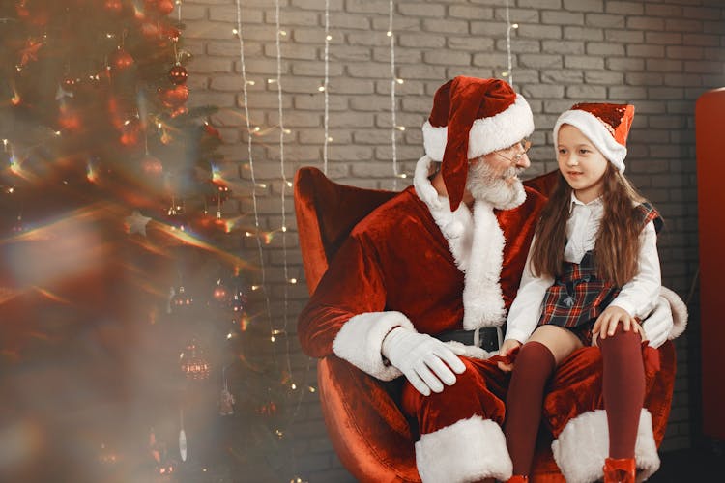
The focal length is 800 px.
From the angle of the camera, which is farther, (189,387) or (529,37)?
(529,37)

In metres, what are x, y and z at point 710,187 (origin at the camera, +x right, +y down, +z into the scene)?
(1.49, -0.23, 3.43)

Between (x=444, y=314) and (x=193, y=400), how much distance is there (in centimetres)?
94

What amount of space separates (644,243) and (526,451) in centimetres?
69

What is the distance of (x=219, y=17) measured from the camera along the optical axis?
10.5 feet

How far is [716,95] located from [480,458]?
2.26 meters

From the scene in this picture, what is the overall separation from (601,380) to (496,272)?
0.51 meters

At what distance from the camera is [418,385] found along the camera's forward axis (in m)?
1.98

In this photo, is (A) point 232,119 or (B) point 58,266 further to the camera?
(A) point 232,119

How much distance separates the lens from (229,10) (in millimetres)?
3215

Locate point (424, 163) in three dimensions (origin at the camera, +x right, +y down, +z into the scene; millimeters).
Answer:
(195, -243, 2492)

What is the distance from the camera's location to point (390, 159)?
343 cm

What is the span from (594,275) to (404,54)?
59.9 inches

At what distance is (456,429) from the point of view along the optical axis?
194 centimetres

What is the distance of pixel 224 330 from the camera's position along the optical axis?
269 centimetres

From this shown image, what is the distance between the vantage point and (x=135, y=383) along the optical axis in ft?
8.76

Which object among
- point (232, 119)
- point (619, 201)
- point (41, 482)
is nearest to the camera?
point (619, 201)

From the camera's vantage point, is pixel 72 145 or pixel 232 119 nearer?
pixel 72 145

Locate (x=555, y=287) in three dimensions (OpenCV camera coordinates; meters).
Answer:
(0.57, 0.14, 2.35)

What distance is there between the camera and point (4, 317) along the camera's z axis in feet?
8.45

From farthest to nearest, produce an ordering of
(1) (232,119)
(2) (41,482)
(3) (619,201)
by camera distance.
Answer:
(1) (232,119) > (2) (41,482) > (3) (619,201)

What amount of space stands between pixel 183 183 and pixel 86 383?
74cm

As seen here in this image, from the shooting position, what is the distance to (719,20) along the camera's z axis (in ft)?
12.8
